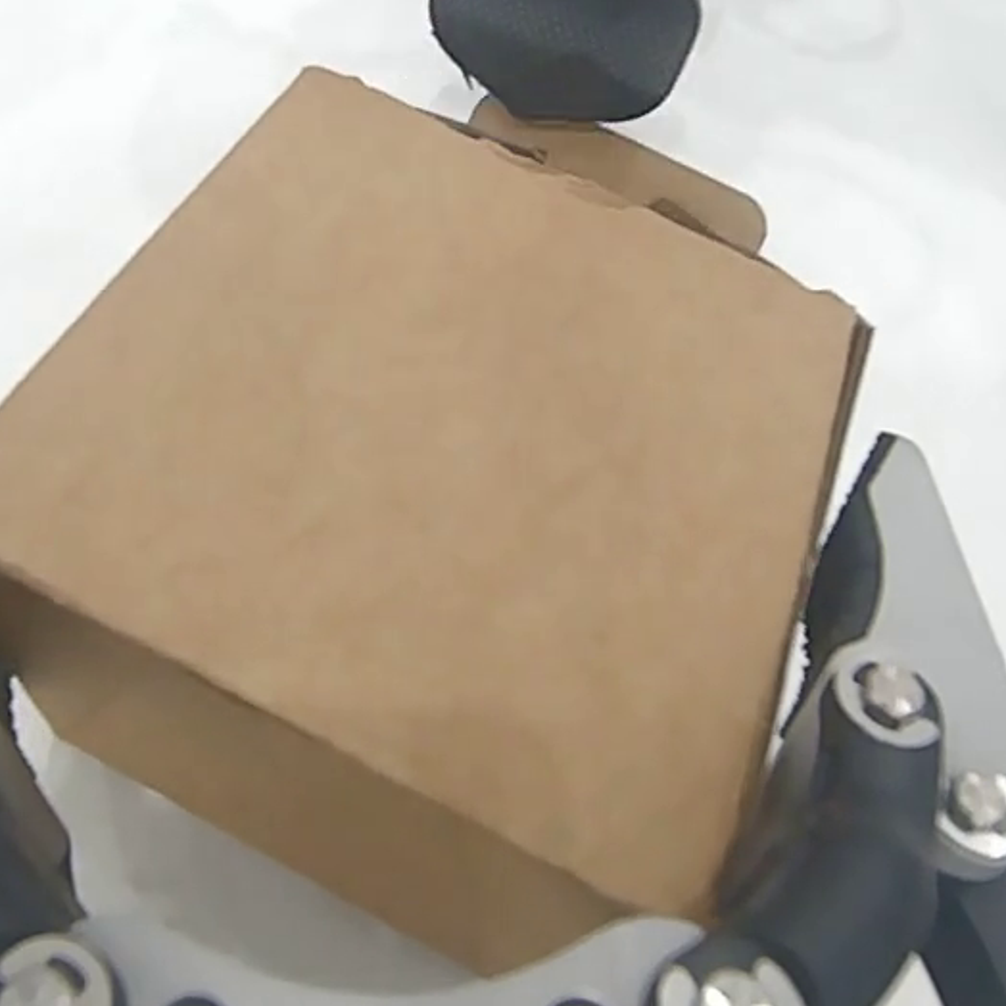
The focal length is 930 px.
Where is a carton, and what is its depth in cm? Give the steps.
Location: (457, 367)
Edges: (102, 293), (780, 685)
Size in the image = sqrt((780 - 102)^2 + (685 - 293)^2) = 783 px
Actual size: about 8.0 cm
Depth = focal length * actual size / size in the image = 930 * 8.0 / 783 = 9.5 cm
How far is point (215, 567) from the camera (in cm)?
8.3
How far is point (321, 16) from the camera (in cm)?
26.5
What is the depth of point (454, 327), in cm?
10.3
